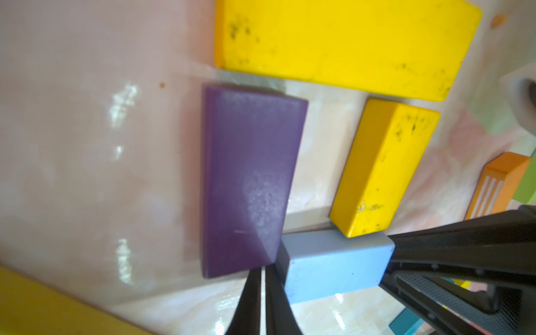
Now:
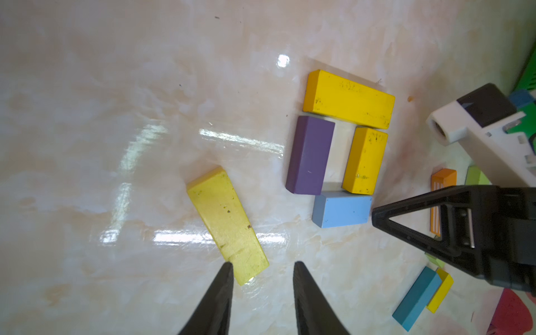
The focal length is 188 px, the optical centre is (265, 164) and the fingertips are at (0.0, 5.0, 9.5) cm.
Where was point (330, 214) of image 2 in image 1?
[299, 286]
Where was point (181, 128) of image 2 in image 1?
out of view
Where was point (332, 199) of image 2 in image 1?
[304, 260]
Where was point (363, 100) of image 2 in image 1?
[401, 22]
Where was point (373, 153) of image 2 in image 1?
[402, 160]
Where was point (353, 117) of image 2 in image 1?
[364, 80]
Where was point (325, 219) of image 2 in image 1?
[288, 293]
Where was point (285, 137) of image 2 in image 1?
[175, 143]
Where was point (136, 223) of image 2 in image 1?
out of view
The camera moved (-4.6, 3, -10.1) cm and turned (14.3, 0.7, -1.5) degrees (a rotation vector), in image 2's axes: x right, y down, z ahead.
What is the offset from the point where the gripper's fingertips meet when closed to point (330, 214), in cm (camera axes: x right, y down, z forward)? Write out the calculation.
Same point in image 1: (299, 286)
Lens distortion: small
Corrected for the turn = (299, 286) rotated by (-14.3, -0.7, 1.5) degrees = (300, 368)
Parallax in y = 368 − 214 = 154 px
Pixels from centre = 368 − 164 = 204 px
Depth = (focal length × move down − pixels from centre × move ahead) ÷ parallax = (188 × 3 − 204 × (-10.1)) ÷ 154 = (564 − (-2060.4)) ÷ 154 = 2624.4 ÷ 154 = 17.0 cm
Right of the camera ≈ 5.9 cm
Down from the camera ≈ 4.3 cm
Offset = (right, down, depth) − fingertips = (5.9, 4.3, 17.0) − (0.0, 5.0, 9.5) = (5.9, -0.7, 7.5) cm
If I closed now, would that point be between the fingertips? no
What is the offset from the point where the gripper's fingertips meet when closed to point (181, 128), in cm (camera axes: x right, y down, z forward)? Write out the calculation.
Same point in image 1: out of view, so can't triangulate
Depth ≈ 12.7 cm
Right of the camera = (x − centre x) × depth ÷ focal length = (181 − 265) × 12.7 ÷ 188 = -5.7 cm
Down from the camera = (y − centre y) × depth ÷ focal length = (128 − 164) × 12.7 ÷ 188 = -2.4 cm
Offset = (right, down, depth) − fingertips = (-5.7, -2.4, 12.7) − (0.0, 5.0, 9.5) = (-5.7, -7.4, 3.2) cm
If I closed now, would that point be between the fingertips? no
